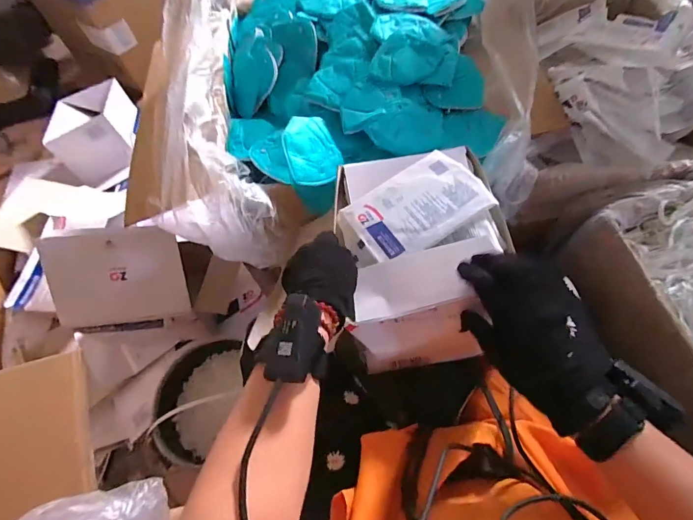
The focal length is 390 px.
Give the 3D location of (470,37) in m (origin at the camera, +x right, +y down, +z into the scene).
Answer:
(0.256, -0.456, 0.754)

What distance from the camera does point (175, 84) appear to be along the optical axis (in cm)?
69.8

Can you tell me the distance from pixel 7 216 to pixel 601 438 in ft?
4.472

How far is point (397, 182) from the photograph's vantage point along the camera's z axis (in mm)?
527

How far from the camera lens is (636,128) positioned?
1.967ft

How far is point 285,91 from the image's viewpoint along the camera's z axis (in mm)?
731

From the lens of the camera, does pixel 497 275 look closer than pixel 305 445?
No

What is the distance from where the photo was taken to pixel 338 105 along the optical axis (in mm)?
657

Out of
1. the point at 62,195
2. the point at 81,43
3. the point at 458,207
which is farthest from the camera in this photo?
the point at 81,43

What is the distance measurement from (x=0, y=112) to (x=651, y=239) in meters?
2.035

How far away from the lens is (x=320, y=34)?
72.3 cm

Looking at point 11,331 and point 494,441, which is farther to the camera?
point 11,331

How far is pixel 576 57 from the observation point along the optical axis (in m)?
0.724

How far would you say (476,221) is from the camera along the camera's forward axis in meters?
0.466

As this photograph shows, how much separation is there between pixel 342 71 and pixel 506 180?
34.6cm

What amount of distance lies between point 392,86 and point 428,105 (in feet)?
0.228

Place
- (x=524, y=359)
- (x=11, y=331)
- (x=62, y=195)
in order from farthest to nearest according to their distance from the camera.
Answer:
(x=62, y=195), (x=11, y=331), (x=524, y=359)

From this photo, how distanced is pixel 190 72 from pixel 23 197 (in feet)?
2.485

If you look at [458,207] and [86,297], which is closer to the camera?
[458,207]

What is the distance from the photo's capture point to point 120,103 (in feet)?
4.398

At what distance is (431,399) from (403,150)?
39.4 centimetres

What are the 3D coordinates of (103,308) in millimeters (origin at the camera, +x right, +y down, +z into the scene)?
(-491, 98, 851)

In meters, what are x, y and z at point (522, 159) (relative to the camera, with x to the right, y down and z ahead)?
(0.280, -0.159, 0.582)
